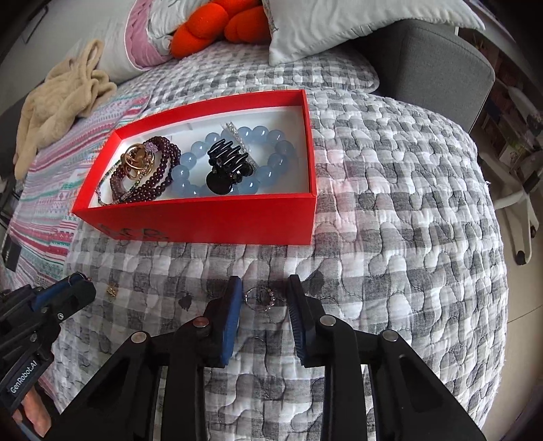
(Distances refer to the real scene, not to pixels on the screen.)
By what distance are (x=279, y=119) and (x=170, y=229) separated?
0.106 metres

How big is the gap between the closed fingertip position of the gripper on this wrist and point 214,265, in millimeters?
40

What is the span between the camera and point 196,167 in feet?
0.419

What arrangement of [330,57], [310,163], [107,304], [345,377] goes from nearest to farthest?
[345,377], [310,163], [107,304], [330,57]

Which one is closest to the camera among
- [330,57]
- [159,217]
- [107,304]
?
[159,217]

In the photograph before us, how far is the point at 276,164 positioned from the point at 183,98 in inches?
10.62

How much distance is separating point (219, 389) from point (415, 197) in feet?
0.665

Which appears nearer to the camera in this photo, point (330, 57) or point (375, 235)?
point (375, 235)

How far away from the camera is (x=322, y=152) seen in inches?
6.63

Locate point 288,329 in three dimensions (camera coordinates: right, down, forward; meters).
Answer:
(0.014, 0.060, 0.114)

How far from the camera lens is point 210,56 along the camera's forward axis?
0.398m

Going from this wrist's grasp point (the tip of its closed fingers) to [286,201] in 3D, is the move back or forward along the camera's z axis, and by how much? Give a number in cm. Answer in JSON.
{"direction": "back", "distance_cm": 4.1}

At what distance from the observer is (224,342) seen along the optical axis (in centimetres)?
7.1

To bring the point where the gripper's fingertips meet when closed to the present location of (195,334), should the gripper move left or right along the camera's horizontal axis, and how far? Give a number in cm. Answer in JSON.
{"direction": "left", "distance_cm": 2.8}

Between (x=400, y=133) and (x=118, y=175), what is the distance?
27.5 cm

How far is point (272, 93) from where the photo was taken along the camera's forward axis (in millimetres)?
126

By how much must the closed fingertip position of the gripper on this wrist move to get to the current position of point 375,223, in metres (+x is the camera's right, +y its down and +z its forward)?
(0.078, -0.041, 0.005)

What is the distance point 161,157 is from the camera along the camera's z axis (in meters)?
0.140

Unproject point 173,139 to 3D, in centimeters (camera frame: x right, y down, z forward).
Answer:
(-7.6, -7.4, 15.0)

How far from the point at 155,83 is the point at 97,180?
0.382m

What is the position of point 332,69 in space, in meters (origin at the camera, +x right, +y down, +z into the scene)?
(0.114, -0.271, 0.264)

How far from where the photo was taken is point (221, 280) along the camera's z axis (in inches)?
5.31

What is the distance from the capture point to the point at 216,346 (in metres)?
0.068

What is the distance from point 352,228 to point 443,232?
83 millimetres

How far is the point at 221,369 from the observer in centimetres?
10.8

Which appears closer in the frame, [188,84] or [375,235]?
[375,235]

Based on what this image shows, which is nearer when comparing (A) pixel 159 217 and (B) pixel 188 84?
(A) pixel 159 217
